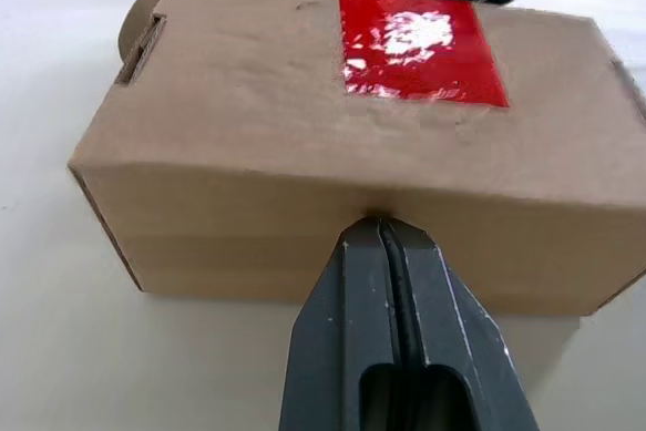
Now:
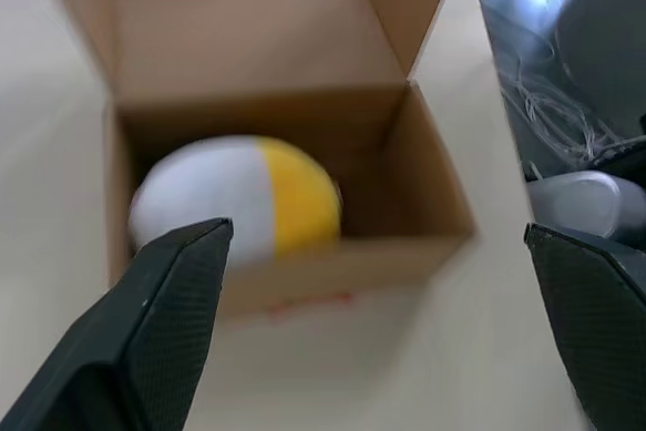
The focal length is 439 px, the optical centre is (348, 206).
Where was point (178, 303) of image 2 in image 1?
on the gripper
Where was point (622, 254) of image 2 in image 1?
on the gripper
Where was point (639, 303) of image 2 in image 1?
on the gripper
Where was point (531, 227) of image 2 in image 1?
on the gripper
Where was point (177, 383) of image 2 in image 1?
on the gripper
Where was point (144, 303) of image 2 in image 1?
on the gripper
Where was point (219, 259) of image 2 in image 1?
on the gripper
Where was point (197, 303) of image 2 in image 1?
on the gripper
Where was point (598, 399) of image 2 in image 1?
on the gripper
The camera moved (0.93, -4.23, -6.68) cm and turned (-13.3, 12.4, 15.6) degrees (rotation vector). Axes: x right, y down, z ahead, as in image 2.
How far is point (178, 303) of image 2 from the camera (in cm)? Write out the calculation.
Same point in image 1: it moves with the camera, so can't triangulate
Estimated depth ≈ 7.1 cm
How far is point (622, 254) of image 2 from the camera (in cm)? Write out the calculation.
Same point in image 1: it moves with the camera, so can't triangulate
Estimated depth ≈ 7.4 cm
